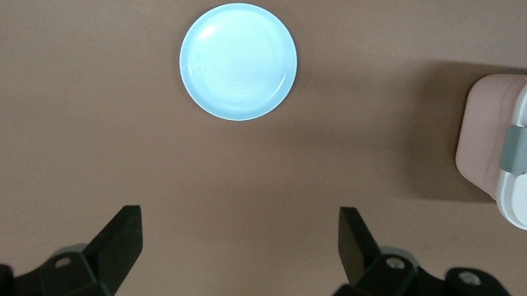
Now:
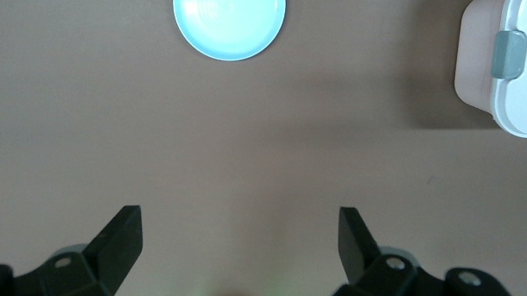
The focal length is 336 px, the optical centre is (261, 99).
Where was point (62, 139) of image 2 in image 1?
[45, 187]
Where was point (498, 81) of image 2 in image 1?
[507, 174]
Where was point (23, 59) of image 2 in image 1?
[11, 101]
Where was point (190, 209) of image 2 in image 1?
[177, 267]
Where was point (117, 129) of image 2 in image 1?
[107, 181]
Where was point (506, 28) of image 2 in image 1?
[519, 123]
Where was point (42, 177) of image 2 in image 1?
[18, 226]
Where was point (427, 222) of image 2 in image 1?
hidden
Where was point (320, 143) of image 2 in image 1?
[318, 208]
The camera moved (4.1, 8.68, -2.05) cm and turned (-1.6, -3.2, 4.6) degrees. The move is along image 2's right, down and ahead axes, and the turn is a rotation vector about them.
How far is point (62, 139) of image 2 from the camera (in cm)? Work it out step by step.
In image 1: (45, 187)
Lens distortion: small
With the camera's turn undone = (45, 187) rotated by (1.6, 3.2, -4.6) degrees = (79, 190)
Parallax in y = 190 - 139 = 51 px
Pixels from centre = 190 - 99 = 91 px
Depth = (focal length × move down - pixels from centre × move ahead) / parallax = (336 × 8.68 - 91 × (-2.05)) / 51 = (2916.48 - (-186.55)) / 51 = 3103.03 / 51 = 60.8 cm
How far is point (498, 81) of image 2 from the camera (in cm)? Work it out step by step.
In image 1: (507, 174)
Lens distortion: small
With the camera's turn undone = (507, 174) rotated by (1.6, 3.2, -4.6) degrees = (541, 146)
Parallax in y = 146 - 81 = 65 px
Pixels from centre = 146 - 99 = 47 px
Depth = (focal length × move down - pixels from centre × move ahead) / parallax = (336 × 8.68 - 47 × (-2.05)) / 65 = (2916.48 - (-96.35)) / 65 = 3012.83 / 65 = 46.4 cm
